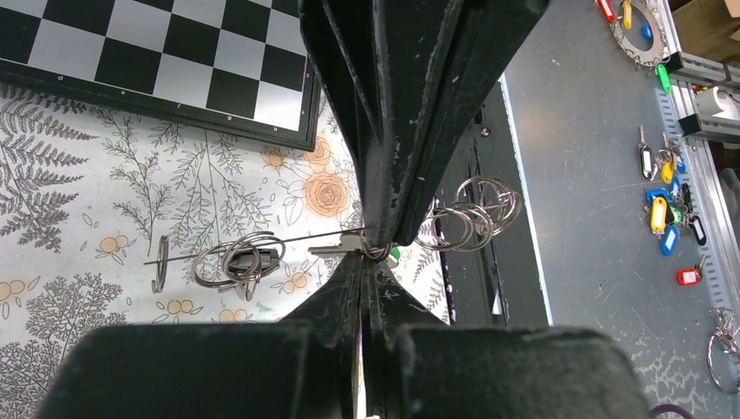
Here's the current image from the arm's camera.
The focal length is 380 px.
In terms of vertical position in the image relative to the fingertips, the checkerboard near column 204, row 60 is further up.
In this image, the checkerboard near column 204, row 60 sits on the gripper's left.
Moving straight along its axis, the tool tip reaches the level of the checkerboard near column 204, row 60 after 19.4 centimetres.
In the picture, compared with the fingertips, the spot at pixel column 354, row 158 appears higher.
